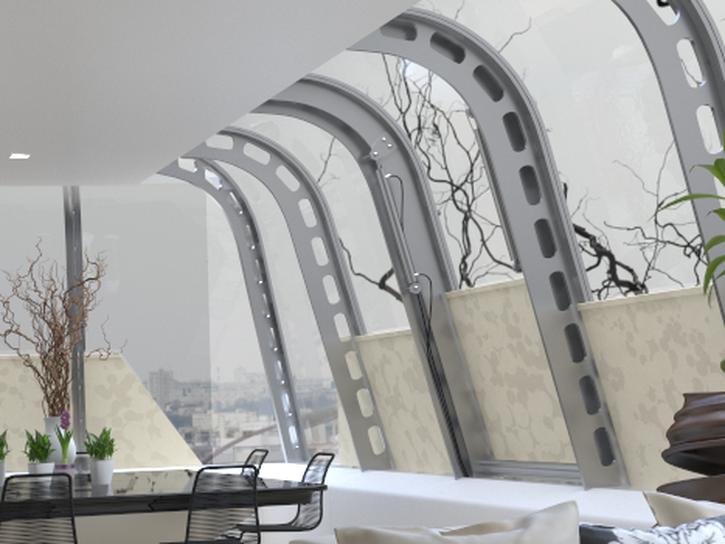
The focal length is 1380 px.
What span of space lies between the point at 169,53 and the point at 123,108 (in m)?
1.21

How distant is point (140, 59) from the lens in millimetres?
6711

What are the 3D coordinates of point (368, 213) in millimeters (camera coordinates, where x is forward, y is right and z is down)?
(9672, 42, -401)

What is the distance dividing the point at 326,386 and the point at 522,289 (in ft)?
11.9

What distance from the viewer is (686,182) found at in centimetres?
603

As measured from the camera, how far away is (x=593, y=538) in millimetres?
3345

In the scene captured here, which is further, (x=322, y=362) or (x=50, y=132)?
(x=322, y=362)

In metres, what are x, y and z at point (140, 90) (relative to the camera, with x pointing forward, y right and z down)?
(7.34, -1.17, -0.95)

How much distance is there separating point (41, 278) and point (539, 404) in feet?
16.7

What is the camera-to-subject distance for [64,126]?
26.8 feet

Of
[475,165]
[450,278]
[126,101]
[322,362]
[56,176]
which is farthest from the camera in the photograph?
[322,362]

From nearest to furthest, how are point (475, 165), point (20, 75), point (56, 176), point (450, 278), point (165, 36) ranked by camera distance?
point (165, 36) → point (20, 75) → point (475, 165) → point (450, 278) → point (56, 176)

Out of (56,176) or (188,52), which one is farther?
(56,176)

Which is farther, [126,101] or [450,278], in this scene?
[450,278]

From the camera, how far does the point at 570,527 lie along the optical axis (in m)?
3.27

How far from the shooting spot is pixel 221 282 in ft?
38.7

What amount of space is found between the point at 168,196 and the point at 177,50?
499 centimetres

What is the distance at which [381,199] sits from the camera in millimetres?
8840

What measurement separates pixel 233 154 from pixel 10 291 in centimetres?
266

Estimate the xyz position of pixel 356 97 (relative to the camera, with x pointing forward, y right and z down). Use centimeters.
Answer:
(869, -4, -108)

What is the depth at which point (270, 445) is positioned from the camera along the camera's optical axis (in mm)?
12126

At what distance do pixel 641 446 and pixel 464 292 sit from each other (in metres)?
1.72

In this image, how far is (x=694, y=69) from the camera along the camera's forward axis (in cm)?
627
